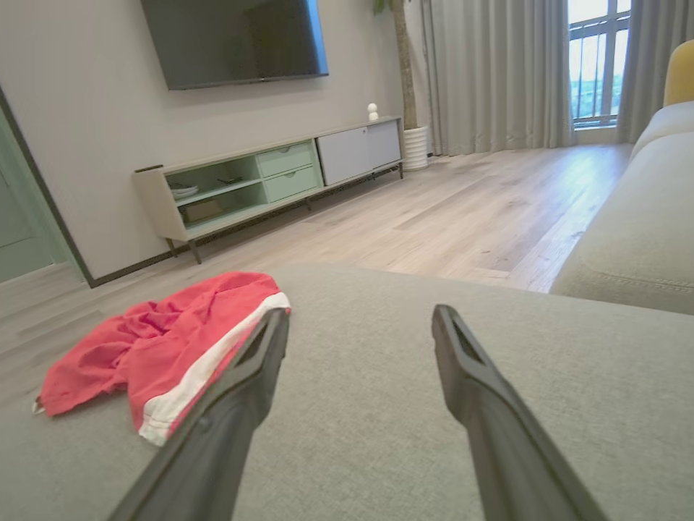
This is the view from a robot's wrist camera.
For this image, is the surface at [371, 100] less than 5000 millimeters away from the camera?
yes
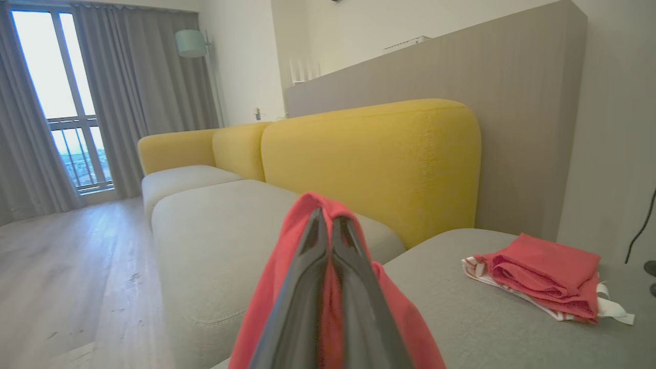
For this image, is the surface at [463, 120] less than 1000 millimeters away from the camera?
yes
